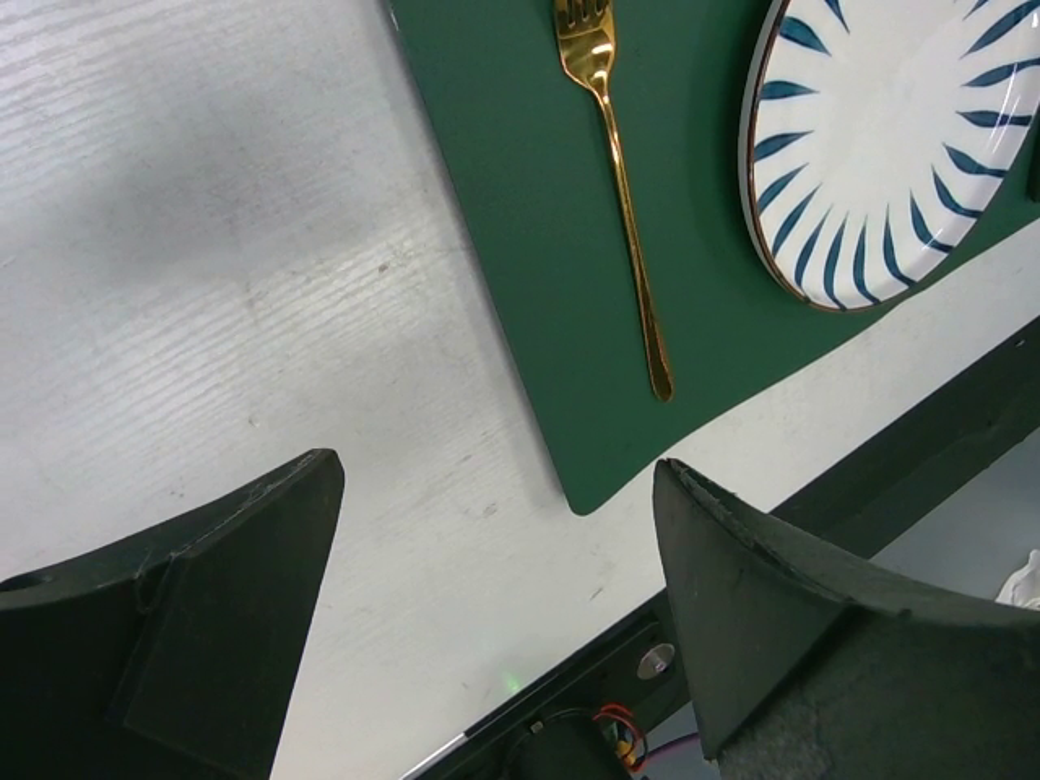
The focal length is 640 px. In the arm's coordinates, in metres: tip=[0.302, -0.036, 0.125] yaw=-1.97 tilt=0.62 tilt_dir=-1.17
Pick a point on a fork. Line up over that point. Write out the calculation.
Fork: at (587, 36)
Going straight down, the gripper lands at: (374, 322)
Error right in the image ≈ 0.084 m
Error up in the image ≈ 0.096 m
Image right, in the arm's axes = (cos(yaw), sin(yaw)) = (cos(-1.97), sin(-1.97)) = (-0.389, -0.921)
Image up, in the arm's axes = (-sin(yaw), cos(yaw)) = (0.921, -0.389)
Move = error right × image right + error up × image up = 0.084 × (-0.389, -0.921) + 0.096 × (0.921, -0.389) = (0.056, -0.115) m
Target = tip + move = (0.302, -0.036) + (0.056, -0.115) = (0.358, -0.151) m
Distance to move = √(0.056² + (-0.115)²) = 0.128 m
Lined up to begin with (within 0.02 m)? 0.128 ≥ 0.02, so no
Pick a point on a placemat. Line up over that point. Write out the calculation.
Placemat: at (517, 129)
Going straight down, the gripper lands at: (374, 322)
Error right in the image ≈ 0.058 m
Error up in the image ≈ 0.067 m
Image right, in the arm's axes = (cos(yaw), sin(yaw)) = (cos(-1.97), sin(-1.97)) = (-0.389, -0.921)
Image up, in the arm's axes = (-sin(yaw), cos(yaw)) = (0.921, -0.389)
Move = error right × image right + error up × image up = 0.058 × (-0.389, -0.921) + 0.067 × (0.921, -0.389) = (0.039, -0.079) m
Target = tip + move = (0.302, -0.036) + (0.039, -0.079) = (0.341, -0.115) m
Distance to move = √(0.039² + (-0.079)²) = 0.088 m
Lined up to begin with (within 0.02 m)? 0.088 ≥ 0.02, so no
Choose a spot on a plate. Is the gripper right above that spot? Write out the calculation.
Plate: at (889, 109)
Going straight down, the gripper lands at: (374, 322)
Error right in the image ≈ 0.254 m
Error up in the image ≈ 0.071 m
Image right, in the arm's axes = (cos(yaw), sin(yaw)) = (cos(-1.97), sin(-1.97)) = (-0.389, -0.921)
Image up, in the arm's axes = (-sin(yaw), cos(yaw)) = (0.921, -0.389)
Move = error right × image right + error up × image up = 0.254 × (-0.389, -0.921) + 0.071 × (0.921, -0.389) = (-0.033, -0.262) m
Target = tip + move = (0.302, -0.036) + (-0.033, -0.262) = (0.269, -0.298) m
Distance to move = √((-0.033)² + (-0.262)²) = 0.264 m
Lined up (within 0.02 m)? 0.264 ≥ 0.02, so no
